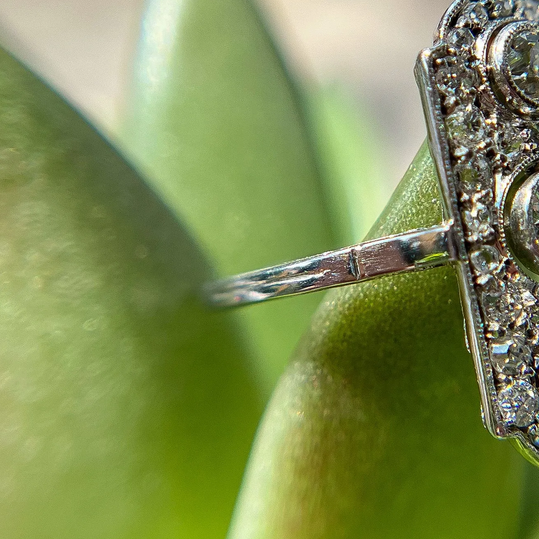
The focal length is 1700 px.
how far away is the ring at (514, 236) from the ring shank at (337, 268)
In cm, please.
0.8 cm.
